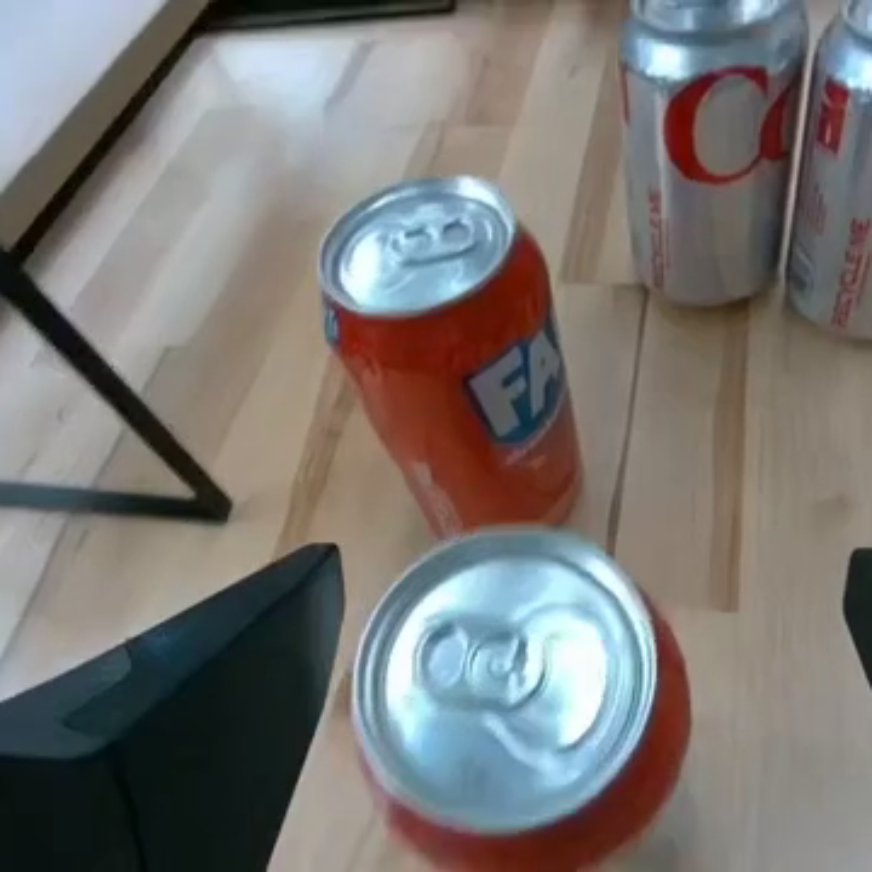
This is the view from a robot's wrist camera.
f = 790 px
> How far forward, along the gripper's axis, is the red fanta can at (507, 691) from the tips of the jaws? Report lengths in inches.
About 0.6 inches along the axis.
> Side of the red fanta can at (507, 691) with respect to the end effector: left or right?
My answer: left.
